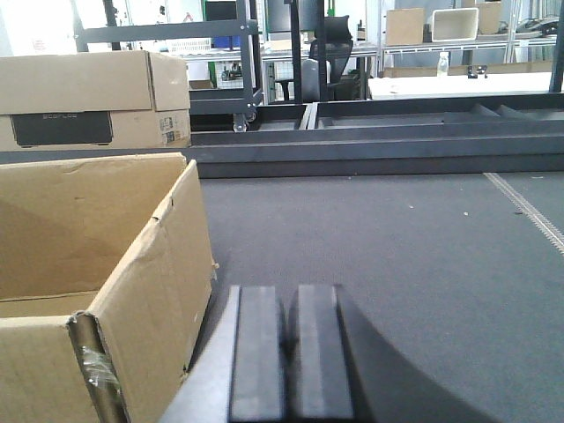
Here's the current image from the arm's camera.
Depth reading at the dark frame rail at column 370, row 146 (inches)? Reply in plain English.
Maybe 37 inches.

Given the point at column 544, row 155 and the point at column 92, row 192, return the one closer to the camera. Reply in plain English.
That's the point at column 92, row 192.

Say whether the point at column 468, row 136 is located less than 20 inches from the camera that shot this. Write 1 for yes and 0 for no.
0

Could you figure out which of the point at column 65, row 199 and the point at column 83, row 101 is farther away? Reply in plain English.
I'd go with the point at column 83, row 101.

